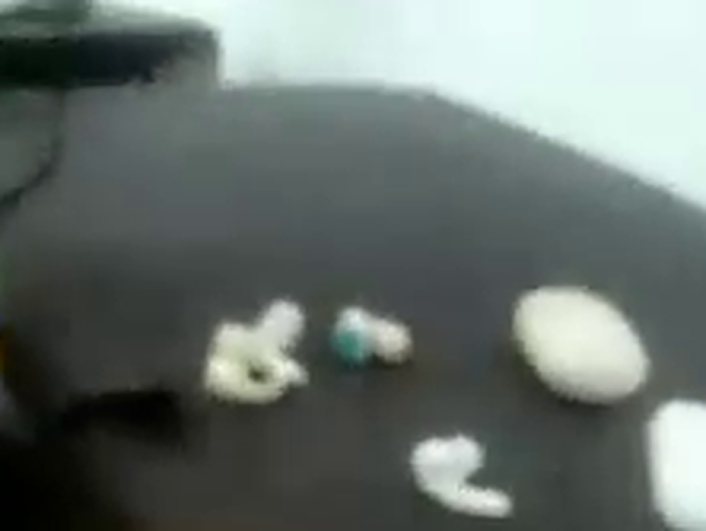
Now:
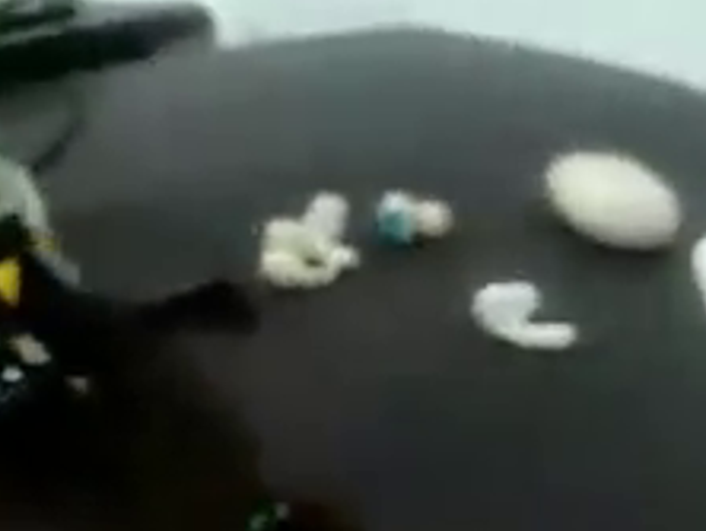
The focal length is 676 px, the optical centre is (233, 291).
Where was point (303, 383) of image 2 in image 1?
[225, 518]
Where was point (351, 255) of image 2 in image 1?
[299, 372]
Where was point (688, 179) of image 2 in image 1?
[660, 333]
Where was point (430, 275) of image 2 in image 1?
[376, 411]
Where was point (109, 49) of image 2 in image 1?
[109, 64]
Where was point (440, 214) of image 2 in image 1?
[399, 338]
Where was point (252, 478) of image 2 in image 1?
out of view
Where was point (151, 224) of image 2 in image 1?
[106, 295]
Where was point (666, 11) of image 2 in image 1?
[672, 123]
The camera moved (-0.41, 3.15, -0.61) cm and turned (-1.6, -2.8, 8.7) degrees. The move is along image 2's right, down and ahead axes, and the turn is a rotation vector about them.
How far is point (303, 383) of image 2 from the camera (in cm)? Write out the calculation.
Same point in image 1: (225, 518)
Lens distortion: too large to triangulate
Depth ≈ 18.9 cm
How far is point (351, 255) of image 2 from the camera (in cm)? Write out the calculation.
Same point in image 1: (299, 372)
Lens distortion: small
With the camera's turn undone = (299, 372) rotated by (1.6, 2.8, -8.7) degrees = (342, 340)
Parallax in y = 340 − 255 = 85 px
Pixels from centre = 340 − 291 = 49 px
Depth = (focal length × move down − pixels from centre × move ahead) ÷ parallax = (676 × 3.15 − 49 × (-0.61)) ÷ 85 = (2129.4 − (-29.89)) ÷ 85 = 2159.29 ÷ 85 = 25.4 cm
